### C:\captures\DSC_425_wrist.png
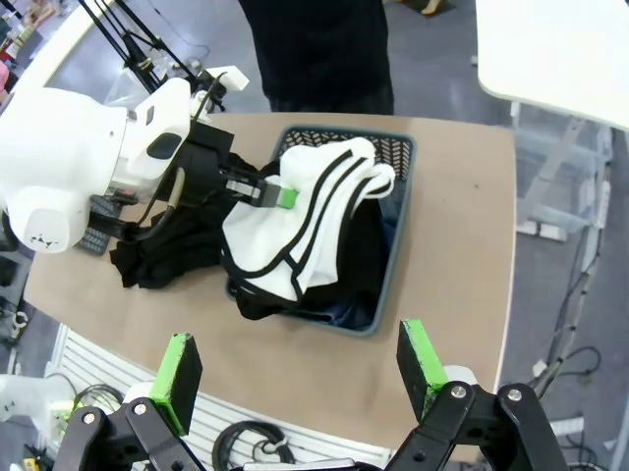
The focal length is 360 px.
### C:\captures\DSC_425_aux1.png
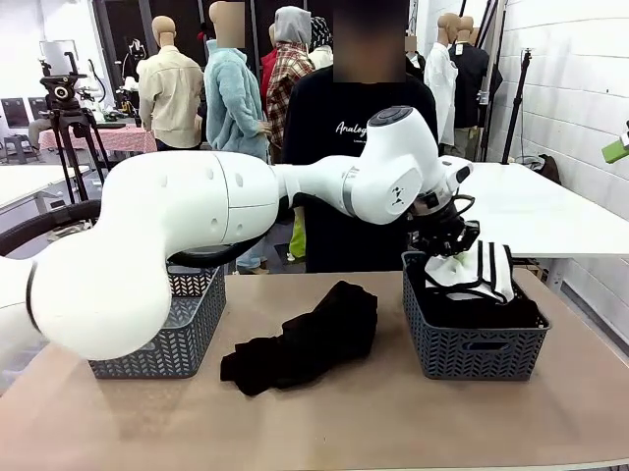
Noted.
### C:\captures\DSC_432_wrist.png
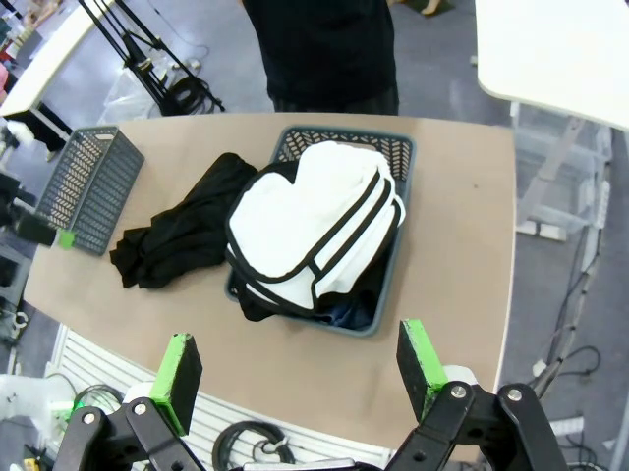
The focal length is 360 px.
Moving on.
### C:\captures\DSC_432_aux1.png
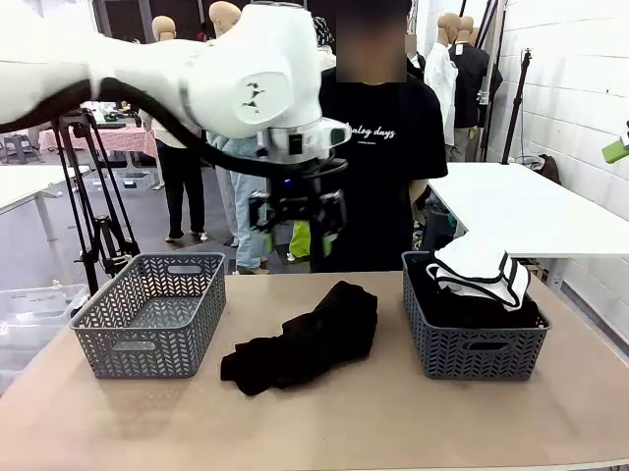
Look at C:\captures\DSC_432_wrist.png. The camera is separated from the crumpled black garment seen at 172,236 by 636 mm.
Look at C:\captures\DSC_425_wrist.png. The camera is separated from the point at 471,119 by 1616 mm.
